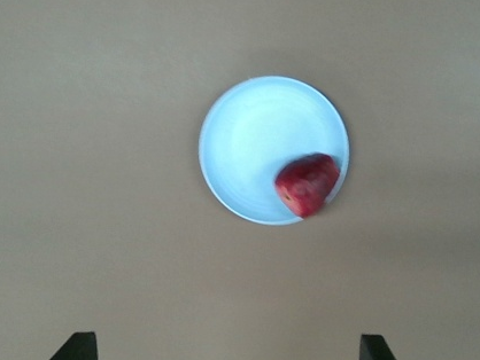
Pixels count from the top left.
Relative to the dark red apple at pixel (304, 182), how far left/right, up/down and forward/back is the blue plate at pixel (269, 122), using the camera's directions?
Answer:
4.3 cm left, 8.4 cm up and 4.7 cm forward.
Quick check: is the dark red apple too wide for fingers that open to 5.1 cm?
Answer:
Yes.
